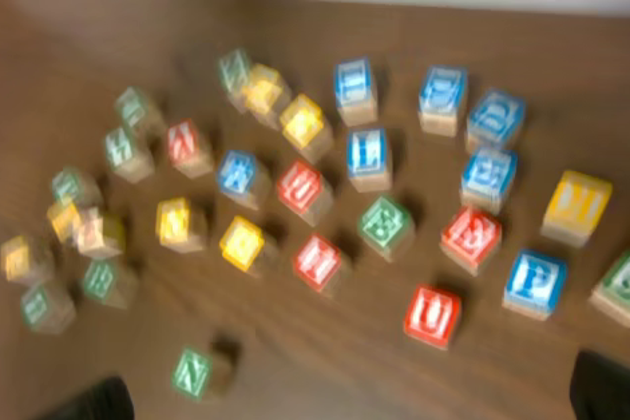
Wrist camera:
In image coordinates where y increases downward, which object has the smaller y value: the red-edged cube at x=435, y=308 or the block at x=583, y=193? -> the block
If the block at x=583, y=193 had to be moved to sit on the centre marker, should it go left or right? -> left
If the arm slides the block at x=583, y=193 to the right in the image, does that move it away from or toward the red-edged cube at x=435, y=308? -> away from
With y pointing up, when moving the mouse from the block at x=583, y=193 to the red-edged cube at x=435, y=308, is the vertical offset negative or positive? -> negative
